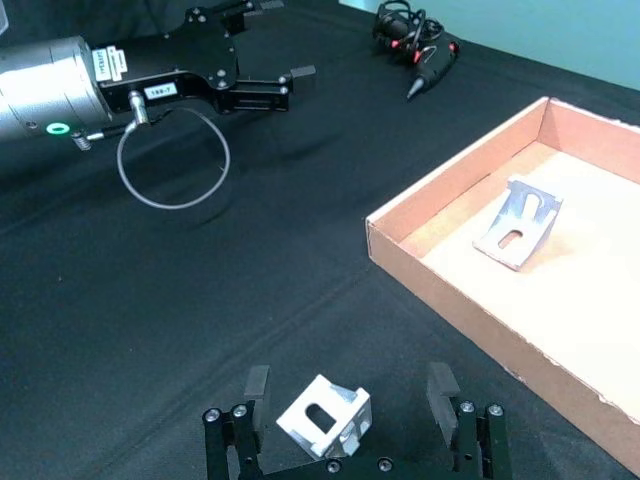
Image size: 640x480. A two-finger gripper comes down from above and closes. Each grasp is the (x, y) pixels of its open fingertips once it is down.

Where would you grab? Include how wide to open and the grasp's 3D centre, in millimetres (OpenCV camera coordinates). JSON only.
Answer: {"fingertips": [[480, 208], [558, 249]], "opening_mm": 58, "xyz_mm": [136, -9, 268]}

